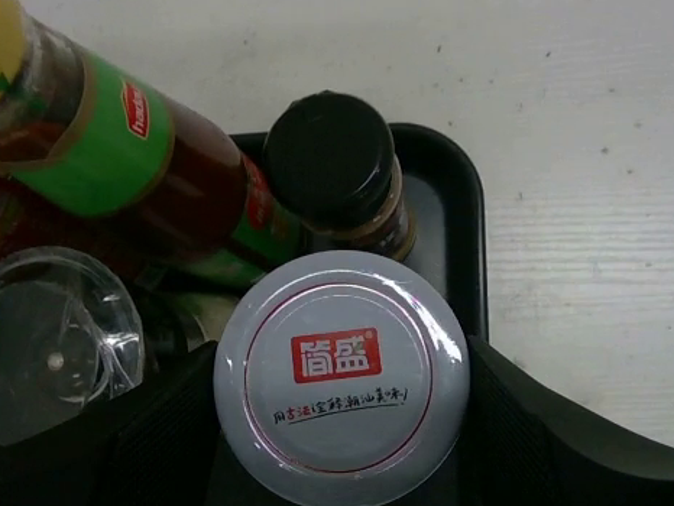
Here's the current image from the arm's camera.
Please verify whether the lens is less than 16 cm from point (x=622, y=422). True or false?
False.
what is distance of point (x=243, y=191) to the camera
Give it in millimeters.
201 mm.
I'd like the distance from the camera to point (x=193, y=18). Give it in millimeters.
320 mm.
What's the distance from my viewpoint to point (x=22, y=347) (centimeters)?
15.3 cm.
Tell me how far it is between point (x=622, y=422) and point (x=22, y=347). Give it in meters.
0.229 m.
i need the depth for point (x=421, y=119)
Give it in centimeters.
28.2 cm.
